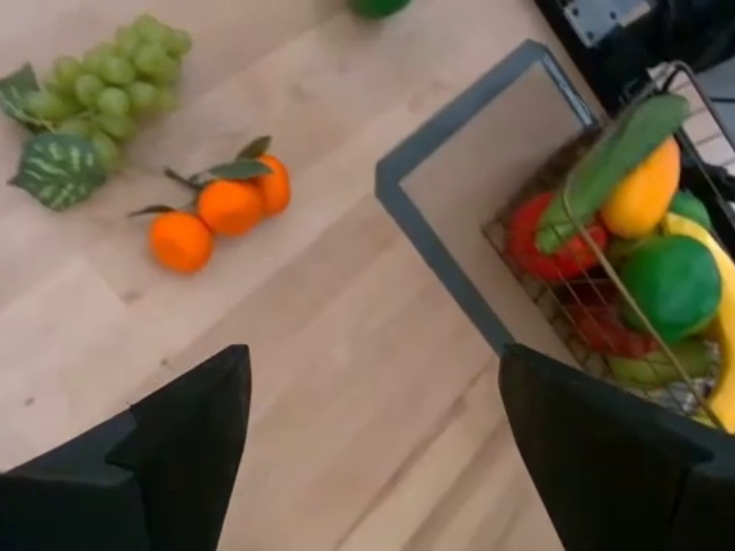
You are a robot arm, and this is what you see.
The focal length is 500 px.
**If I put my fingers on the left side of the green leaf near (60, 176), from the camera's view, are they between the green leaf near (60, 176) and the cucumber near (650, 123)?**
no

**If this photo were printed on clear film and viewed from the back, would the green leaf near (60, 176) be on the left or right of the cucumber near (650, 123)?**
right

